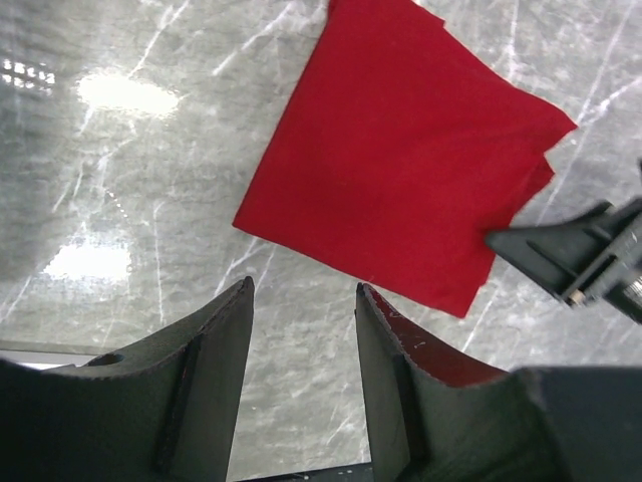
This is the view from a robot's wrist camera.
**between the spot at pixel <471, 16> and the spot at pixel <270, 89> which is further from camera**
I think the spot at pixel <471, 16>.

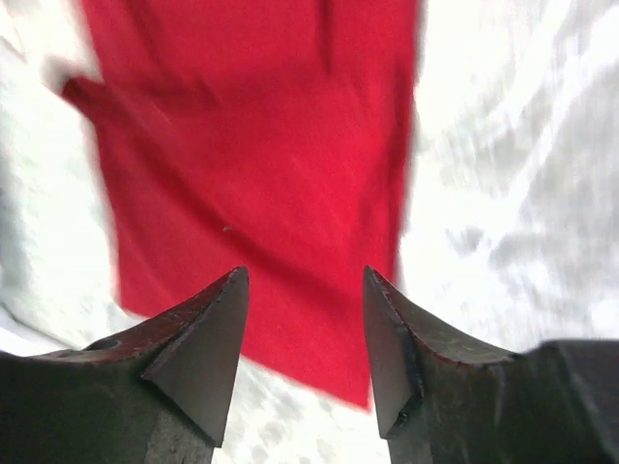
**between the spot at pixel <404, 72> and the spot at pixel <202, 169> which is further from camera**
I think the spot at pixel <202, 169>.

